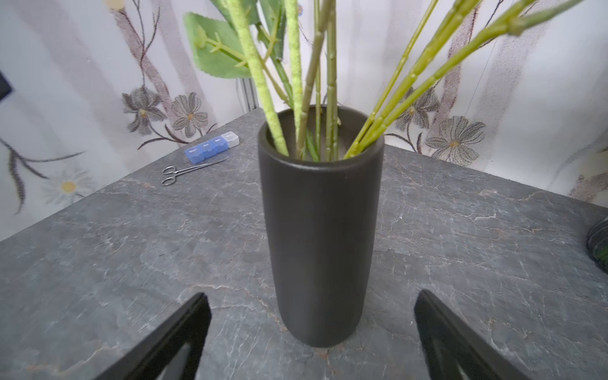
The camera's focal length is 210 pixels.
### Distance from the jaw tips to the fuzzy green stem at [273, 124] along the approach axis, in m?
0.06 metres

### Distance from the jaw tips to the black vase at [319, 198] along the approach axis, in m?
0.03 metres

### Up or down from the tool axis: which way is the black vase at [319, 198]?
up

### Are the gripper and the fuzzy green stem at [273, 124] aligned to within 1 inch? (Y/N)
N

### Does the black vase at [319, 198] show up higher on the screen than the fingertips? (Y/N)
Y

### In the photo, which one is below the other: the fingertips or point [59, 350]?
point [59, 350]

